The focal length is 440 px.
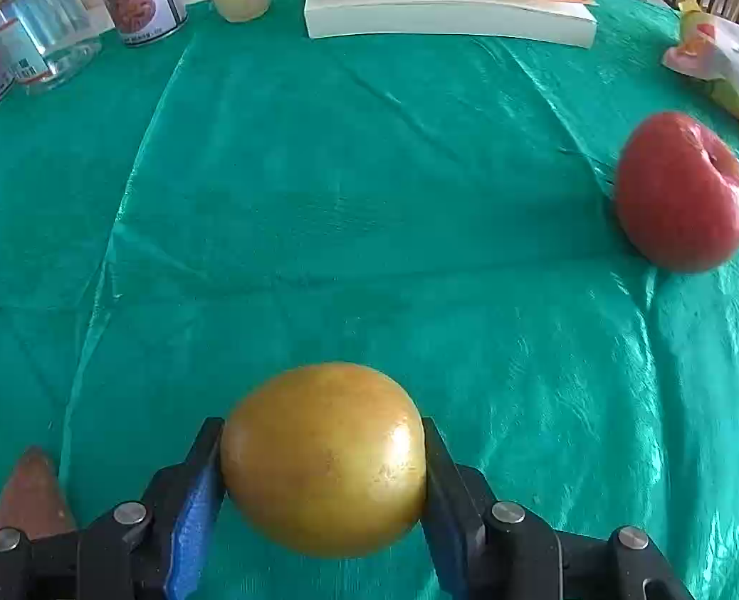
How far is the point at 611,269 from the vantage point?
0.168 m

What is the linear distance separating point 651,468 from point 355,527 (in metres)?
0.118

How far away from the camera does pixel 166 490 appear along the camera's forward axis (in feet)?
0.257

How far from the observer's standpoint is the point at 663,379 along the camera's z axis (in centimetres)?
14.4

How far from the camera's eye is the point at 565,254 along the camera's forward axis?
172mm

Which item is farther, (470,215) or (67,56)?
(67,56)

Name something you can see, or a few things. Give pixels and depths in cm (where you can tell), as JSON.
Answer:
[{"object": "thick book", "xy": [444, 1], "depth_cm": 23.8}, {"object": "red apple", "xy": [680, 192], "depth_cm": 13.6}, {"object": "yellow pear", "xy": [328, 458], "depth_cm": 8.4}, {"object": "glass jar", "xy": [43, 19]}]

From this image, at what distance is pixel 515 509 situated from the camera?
79mm

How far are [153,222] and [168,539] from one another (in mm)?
163

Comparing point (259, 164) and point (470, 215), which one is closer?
point (470, 215)

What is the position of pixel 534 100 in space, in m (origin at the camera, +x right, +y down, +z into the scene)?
(0.097, -0.113, 0.220)

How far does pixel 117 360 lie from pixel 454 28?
283 millimetres

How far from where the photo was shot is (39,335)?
6.45 inches

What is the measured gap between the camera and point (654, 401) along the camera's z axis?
0.462 ft

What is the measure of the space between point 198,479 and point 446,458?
5.7 centimetres

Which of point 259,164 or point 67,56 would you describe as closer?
point 259,164

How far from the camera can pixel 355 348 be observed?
157 mm

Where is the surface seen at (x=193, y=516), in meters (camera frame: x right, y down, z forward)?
(-0.034, 0.043, 0.075)
